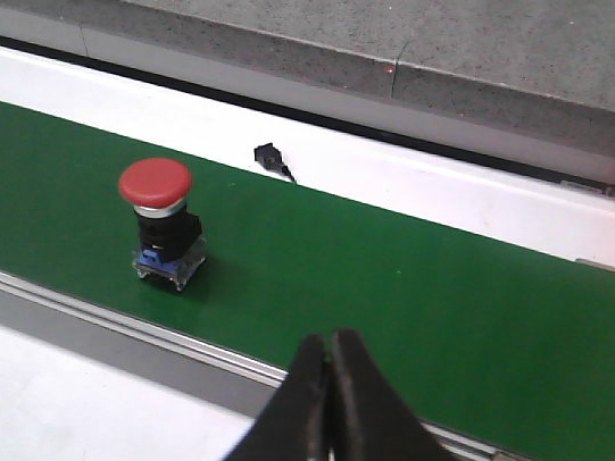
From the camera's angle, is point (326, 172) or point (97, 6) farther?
point (97, 6)

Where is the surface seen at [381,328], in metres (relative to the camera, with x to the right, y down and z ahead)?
(0.044, 0.058, 0.329)

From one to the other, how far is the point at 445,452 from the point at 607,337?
309mm

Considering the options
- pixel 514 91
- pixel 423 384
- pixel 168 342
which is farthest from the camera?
pixel 514 91

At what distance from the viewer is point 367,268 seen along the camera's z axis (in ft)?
1.186

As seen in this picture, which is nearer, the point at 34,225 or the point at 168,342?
the point at 168,342

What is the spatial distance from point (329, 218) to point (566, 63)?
0.969ft

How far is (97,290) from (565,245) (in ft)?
1.225

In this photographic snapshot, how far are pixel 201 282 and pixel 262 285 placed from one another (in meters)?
0.037

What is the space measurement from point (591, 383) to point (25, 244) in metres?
0.352

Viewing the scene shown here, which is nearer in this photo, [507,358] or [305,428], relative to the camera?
[305,428]

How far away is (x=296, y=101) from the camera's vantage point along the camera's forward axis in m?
0.589

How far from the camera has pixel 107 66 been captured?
2.149 ft

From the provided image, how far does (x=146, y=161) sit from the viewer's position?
305 mm

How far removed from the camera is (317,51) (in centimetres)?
52.6

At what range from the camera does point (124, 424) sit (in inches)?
14.06

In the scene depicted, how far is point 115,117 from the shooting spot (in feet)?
1.943

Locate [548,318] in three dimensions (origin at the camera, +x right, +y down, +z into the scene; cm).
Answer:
(14.7, 5.4, 33.9)

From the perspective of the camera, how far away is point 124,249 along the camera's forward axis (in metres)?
0.365

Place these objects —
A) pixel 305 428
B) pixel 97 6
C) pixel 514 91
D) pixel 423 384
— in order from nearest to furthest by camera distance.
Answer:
pixel 305 428 → pixel 423 384 → pixel 514 91 → pixel 97 6

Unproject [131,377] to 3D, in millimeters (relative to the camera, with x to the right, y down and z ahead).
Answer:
(-117, 98, 379)

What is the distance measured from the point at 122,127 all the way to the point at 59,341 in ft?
0.876

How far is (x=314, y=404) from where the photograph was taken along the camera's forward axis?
3.30 inches
